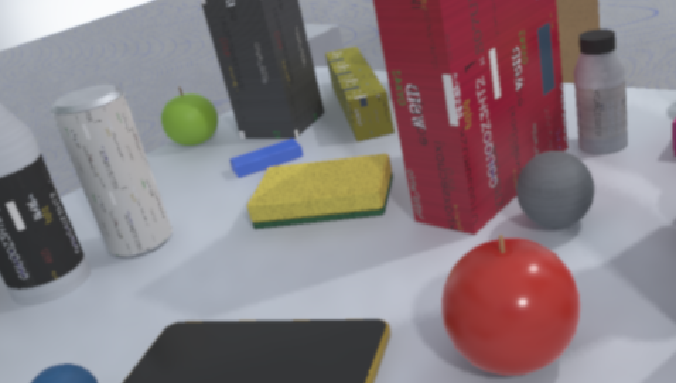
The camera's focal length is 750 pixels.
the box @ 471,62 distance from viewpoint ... 51.4 centimeters
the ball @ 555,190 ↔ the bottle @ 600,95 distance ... 14.3 centimeters
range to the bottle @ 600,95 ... 60.1 centimeters
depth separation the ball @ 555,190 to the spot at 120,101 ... 9.6 centimeters
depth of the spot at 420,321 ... 47.6 centimeters
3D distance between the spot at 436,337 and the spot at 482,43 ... 21.0 centimeters
